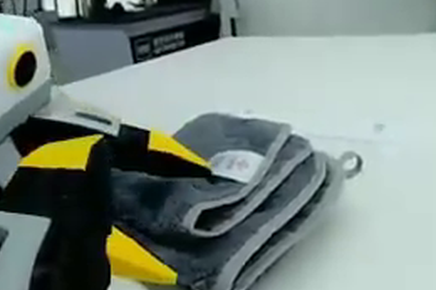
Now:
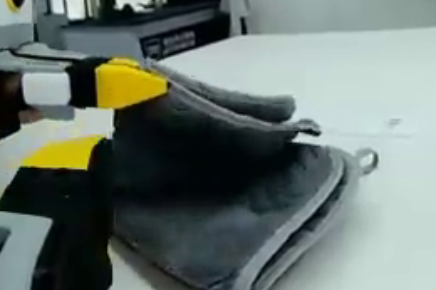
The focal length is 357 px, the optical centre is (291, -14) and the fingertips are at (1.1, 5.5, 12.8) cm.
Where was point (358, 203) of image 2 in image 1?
[340, 205]
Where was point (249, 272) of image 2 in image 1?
[230, 269]
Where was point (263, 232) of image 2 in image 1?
[245, 231]
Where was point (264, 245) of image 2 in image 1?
[245, 243]
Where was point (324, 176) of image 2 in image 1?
[307, 178]
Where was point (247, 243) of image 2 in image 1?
[229, 242]
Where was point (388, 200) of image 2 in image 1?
[372, 203]
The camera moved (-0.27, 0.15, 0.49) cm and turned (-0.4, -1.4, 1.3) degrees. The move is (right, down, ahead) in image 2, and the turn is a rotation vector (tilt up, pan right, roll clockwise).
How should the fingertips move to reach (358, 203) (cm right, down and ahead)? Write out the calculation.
Same point in image 1: (340, 205)
Lens distortion: too large to triangulate
Depth by eye ~ 25.5 cm
Right of the camera ~ 5.6 cm
Down from the camera ~ 18.2 cm
From the fingertips = (right, down, depth) - fingertips = (5.6, 18.2, 25.5) - (1.1, 5.5, 12.8) = (4.5, 12.7, 12.7) cm
Would the fingertips close on that exact spot? no
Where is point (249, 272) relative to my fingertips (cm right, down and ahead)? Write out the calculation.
Same point in image 1: (230, 269)
Lens distortion: too large to triangulate
Depth by eye ~ 15.1 cm
Right of the camera ~ -2.4 cm
Down from the camera ~ 16.1 cm
From the fingertips = (right, down, depth) - fingertips = (-2.4, 16.1, 15.1) - (1.1, 5.5, 12.8) = (-3.5, 10.6, 2.3) cm
Would the fingertips close on that exact spot? no
